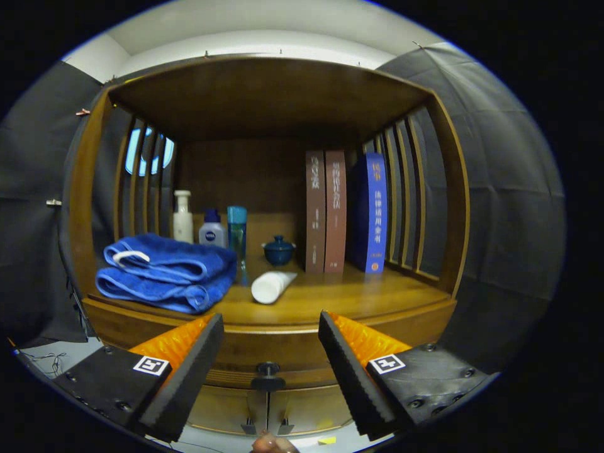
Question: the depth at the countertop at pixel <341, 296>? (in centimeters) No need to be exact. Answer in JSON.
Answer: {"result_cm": 28}

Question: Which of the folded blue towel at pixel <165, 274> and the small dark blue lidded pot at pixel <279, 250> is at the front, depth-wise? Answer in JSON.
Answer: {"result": "folded blue towel"}

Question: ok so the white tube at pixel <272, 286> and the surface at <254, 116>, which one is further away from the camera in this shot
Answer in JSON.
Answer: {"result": "surface at <254, 116>"}

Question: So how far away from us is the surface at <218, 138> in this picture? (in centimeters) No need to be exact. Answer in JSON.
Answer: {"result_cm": 49}

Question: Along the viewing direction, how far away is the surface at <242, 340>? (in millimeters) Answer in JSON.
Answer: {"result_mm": 176}

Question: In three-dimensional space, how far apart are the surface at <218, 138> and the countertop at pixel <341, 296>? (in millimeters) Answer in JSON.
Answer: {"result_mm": 532}

